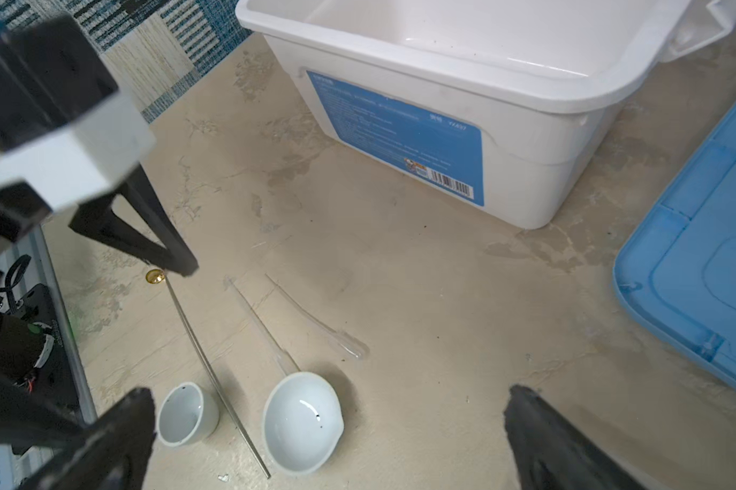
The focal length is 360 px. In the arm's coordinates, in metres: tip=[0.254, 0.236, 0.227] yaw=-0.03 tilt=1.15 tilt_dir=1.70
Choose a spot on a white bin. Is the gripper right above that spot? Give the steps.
White bin: at (467, 20)
Spot straight below the gripper: (426, 469)
Gap right in the image ≈ 0.121 m
Gap up in the image ≈ 0.405 m
Image right, in the arm's axes = (cos(yaw), sin(yaw)) = (cos(-0.03), sin(-0.03)) = (1.000, -0.030)
Image up, in the arm's axes = (-sin(yaw), cos(yaw)) = (0.030, 1.000)
Move = gap right × image right + gap up × image up = 0.121 × (1.000, -0.030) + 0.405 × (0.030, 1.000) = (0.133, 0.401) m
Target = tip + move = (0.254, 0.236) + (0.133, 0.401) = (0.387, 0.637) m
Length of the move = √(0.133² + 0.401²) = 0.422 m
Lined up (within 0.02 m)? 0.422 ≥ 0.02, so no
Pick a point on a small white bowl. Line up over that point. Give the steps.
Small white bowl: at (188, 410)
Spot straight below the gripper: (426, 469)
Gap right in the image ≈ -0.201 m
Gap up in the image ≈ 0.046 m
Image right, in the arm's axes = (cos(yaw), sin(yaw)) = (cos(-0.03), sin(-0.03)) = (1.000, -0.030)
Image up, in the arm's axes = (-sin(yaw), cos(yaw)) = (0.030, 1.000)
Move = gap right × image right + gap up × image up = -0.201 × (1.000, -0.030) + 0.046 × (0.030, 1.000) = (-0.200, 0.052) m
Target = tip + move = (0.254, 0.236) + (-0.200, 0.052) = (0.054, 0.288) m
Length of the move = √((-0.200)² + 0.052²) = 0.207 m
Lined up before moving (within 0.02 m)? 0.207 ≥ 0.02, so no
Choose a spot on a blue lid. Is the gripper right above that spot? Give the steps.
Blue lid: at (734, 261)
Spot straight below the gripper: (426, 469)
Gap right in the image ≈ 0.233 m
Gap up in the image ≈ 0.107 m
Image right, in the arm's axes = (cos(yaw), sin(yaw)) = (cos(-0.03), sin(-0.03)) = (1.000, -0.030)
Image up, in the arm's axes = (-sin(yaw), cos(yaw)) = (0.030, 1.000)
Move = gap right × image right + gap up × image up = 0.233 × (1.000, -0.030) + 0.107 × (0.030, 1.000) = (0.236, 0.100) m
Target = tip + move = (0.254, 0.236) + (0.236, 0.100) = (0.490, 0.336) m
Length of the move = √(0.236² + 0.100²) = 0.256 m
Lined up (within 0.02 m)? 0.256 ≥ 0.02, so no
